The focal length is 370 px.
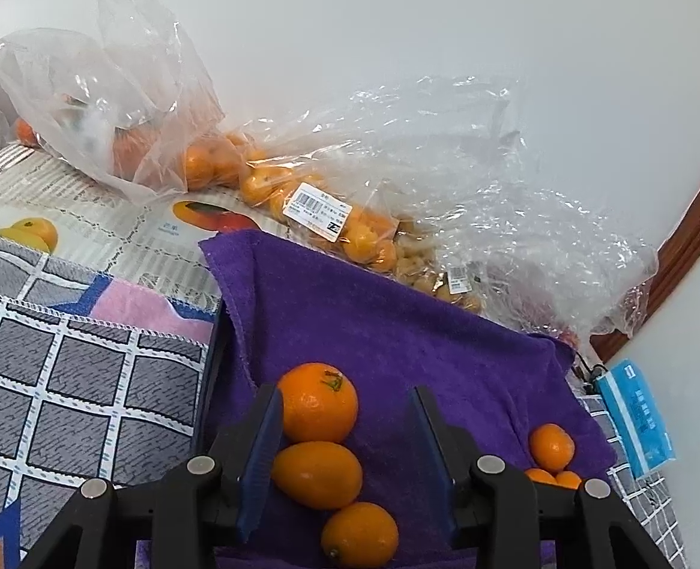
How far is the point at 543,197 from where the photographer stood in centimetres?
33.5

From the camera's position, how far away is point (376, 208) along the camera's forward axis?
0.356 m

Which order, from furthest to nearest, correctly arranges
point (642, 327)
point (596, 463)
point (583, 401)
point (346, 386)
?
point (642, 327) > point (583, 401) > point (596, 463) > point (346, 386)

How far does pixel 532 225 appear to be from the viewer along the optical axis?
0.350 meters

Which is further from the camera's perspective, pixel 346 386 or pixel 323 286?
pixel 323 286

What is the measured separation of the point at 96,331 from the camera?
161 millimetres

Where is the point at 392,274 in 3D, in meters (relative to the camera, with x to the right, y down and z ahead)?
(0.042, -0.010, 0.357)

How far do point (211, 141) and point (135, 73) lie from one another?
0.157m

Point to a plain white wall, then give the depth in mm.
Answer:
[411, 5], 302 mm

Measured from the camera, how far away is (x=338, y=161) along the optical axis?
1.102 feet

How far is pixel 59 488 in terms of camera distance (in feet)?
0.316

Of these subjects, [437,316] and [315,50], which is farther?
[315,50]

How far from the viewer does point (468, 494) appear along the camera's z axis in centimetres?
6.9

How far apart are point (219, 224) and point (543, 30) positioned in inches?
16.65

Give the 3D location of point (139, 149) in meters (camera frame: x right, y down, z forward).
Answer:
(-0.158, -0.104, 0.233)

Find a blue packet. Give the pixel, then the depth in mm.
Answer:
(636, 419), 337 mm

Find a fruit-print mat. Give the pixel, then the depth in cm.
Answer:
[111,221], 22.5 cm

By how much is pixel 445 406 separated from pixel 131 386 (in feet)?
0.680

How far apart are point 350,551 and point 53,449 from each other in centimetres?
13.4

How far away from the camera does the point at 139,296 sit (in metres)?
0.195
